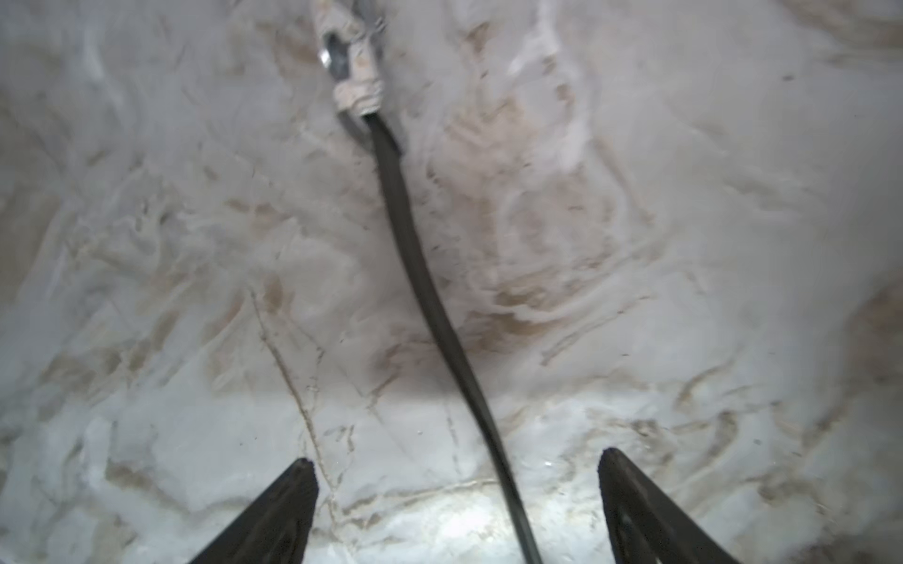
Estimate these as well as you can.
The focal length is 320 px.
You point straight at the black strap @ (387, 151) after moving 2.6 centimeters to the left and 7.7 centimeters up.
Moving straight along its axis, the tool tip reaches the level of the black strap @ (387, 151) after 8.9 centimeters.
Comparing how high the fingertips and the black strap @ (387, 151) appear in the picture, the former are lower.
